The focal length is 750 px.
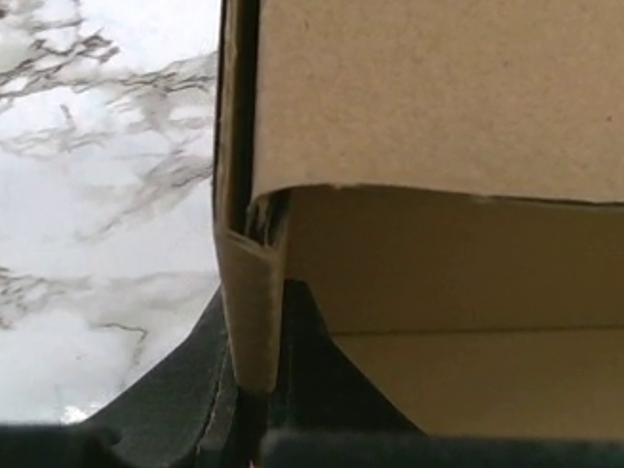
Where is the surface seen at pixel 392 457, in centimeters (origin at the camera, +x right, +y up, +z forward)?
(0.3, -1.0, 3.3)

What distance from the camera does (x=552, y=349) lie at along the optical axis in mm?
237

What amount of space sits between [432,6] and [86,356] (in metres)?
0.186

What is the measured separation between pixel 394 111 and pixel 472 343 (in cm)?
17.5

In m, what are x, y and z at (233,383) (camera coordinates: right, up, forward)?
(-0.010, -0.018, 0.092)

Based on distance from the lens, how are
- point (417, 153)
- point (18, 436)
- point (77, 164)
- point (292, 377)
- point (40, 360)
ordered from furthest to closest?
1. point (77, 164)
2. point (40, 360)
3. point (292, 377)
4. point (417, 153)
5. point (18, 436)

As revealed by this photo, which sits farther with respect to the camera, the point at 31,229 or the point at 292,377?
the point at 31,229

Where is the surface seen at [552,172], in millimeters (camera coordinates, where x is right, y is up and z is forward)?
(22, 6, 69)

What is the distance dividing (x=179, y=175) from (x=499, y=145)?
196mm

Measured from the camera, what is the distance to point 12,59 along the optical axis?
10.08 inches

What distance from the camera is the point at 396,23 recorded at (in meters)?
0.074

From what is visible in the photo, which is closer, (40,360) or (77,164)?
(40,360)

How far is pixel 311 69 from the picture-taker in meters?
0.072

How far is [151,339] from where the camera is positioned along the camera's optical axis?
236 millimetres

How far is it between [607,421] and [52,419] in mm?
170

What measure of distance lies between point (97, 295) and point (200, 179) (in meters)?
0.052

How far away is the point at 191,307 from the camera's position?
0.795ft

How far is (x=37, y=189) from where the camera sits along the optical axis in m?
0.244

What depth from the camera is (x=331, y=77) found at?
72mm

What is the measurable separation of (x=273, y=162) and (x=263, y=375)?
3.6 cm

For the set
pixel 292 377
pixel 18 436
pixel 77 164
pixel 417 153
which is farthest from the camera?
pixel 77 164

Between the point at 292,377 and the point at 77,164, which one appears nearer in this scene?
the point at 292,377

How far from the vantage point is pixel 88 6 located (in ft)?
0.882
